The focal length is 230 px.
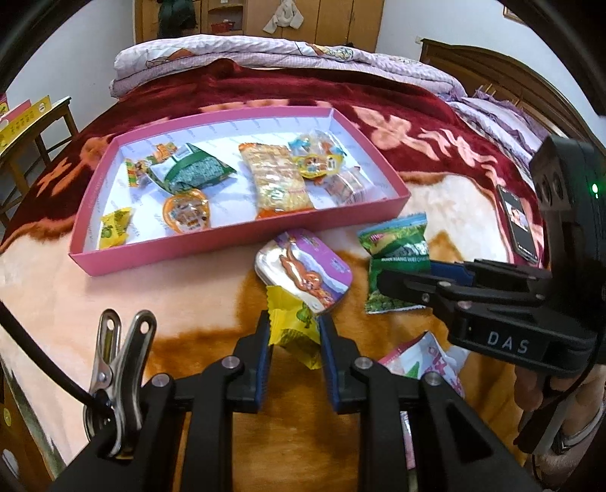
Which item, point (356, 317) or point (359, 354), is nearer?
point (359, 354)

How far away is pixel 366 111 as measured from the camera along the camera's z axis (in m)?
0.31

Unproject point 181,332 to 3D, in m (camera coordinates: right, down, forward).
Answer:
(-0.070, 0.046, 0.129)

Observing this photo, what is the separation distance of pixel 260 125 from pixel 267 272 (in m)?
0.20

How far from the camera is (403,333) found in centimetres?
14.5

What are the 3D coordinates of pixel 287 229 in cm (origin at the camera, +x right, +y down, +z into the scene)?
(-0.4, -2.0, 16.1)

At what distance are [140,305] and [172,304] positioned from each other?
0.083 feet

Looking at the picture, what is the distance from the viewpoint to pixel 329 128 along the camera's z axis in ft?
0.90

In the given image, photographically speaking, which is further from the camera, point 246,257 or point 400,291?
point 246,257

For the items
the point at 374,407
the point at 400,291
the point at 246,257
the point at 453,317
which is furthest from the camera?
the point at 246,257

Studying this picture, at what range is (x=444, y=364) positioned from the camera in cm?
10.4

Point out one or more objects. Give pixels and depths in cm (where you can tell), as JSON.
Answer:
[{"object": "yellow candy packet", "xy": [291, 324], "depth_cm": 9.8}, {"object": "pink tray", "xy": [236, 231], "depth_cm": 14.4}, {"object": "purple tin", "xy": [303, 268], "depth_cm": 14.5}, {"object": "phone", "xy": [518, 223]}]

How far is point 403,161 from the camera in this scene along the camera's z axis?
26.1 cm

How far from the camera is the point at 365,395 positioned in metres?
0.07

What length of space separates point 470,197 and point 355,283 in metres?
0.24

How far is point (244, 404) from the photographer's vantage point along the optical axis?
0.07m

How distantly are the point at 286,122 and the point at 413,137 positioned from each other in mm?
234

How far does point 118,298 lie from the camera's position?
0.430 feet
